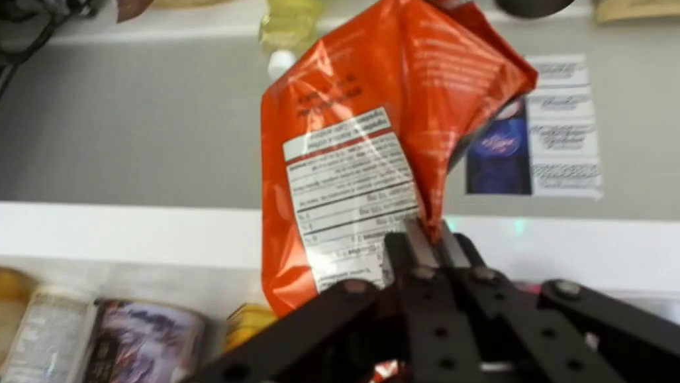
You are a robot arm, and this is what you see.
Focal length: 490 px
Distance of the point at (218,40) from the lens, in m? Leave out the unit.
0.657
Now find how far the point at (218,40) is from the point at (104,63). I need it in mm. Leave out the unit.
166
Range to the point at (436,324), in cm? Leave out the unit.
10.0
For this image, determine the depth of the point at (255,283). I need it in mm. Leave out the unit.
323
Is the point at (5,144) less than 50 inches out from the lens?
yes
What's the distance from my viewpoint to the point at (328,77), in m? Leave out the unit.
0.188
